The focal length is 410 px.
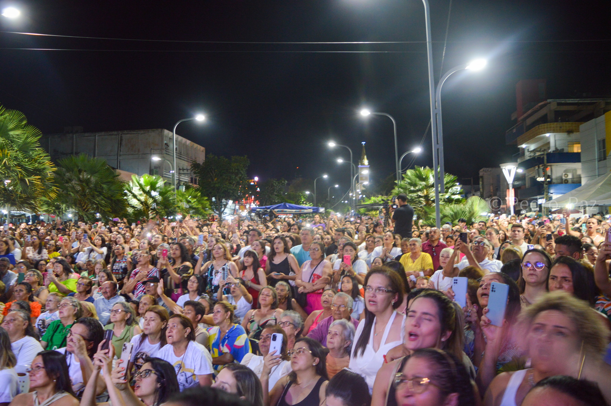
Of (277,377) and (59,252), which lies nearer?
(277,377)

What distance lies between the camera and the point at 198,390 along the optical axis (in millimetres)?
1485

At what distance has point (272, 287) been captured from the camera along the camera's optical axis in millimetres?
5992

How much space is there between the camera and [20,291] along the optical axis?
21.9ft

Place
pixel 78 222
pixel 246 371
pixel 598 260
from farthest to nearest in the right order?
pixel 78 222 > pixel 598 260 > pixel 246 371

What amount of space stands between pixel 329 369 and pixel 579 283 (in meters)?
2.31

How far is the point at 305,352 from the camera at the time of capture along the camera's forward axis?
11.2 feet

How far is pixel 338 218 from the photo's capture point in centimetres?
3247

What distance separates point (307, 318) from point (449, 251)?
91.5 inches

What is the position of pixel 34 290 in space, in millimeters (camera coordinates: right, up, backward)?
(-4826, -1561, -7316)

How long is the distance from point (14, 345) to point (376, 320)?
4.40 meters

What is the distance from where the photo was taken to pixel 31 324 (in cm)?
528

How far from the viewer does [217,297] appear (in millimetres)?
6609

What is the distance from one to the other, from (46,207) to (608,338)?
61.2 ft

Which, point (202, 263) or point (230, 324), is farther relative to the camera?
point (202, 263)

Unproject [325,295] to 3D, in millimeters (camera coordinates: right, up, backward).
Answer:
(245, -1159, -5137)

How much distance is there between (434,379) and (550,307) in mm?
882

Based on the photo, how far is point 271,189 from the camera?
55.8 meters

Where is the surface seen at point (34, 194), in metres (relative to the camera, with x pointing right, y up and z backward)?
(-7.46, 0.23, -11.30)

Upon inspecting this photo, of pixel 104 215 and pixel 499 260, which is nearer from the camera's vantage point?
pixel 499 260

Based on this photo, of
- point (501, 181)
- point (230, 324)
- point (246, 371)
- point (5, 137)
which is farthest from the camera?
point (501, 181)

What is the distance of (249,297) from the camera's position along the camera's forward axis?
6316 mm

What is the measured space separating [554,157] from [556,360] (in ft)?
150
